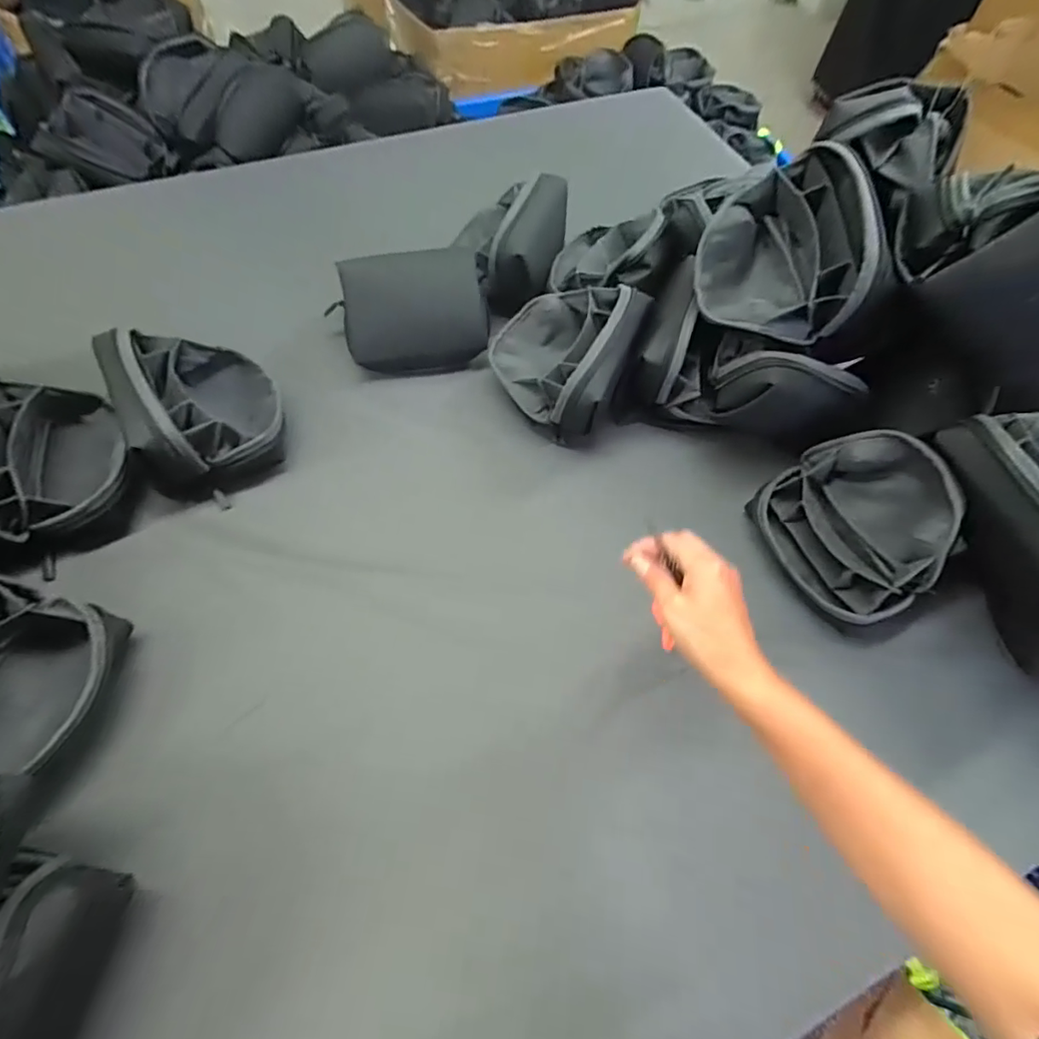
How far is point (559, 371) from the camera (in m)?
0.55
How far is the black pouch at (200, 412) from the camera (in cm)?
55.4
